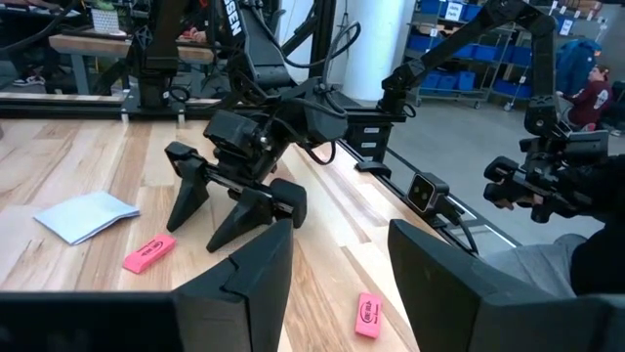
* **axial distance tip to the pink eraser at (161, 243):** 18.0 centimetres
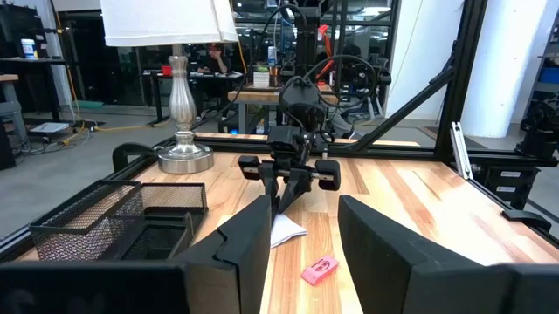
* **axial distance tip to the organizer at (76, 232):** 11.3 centimetres
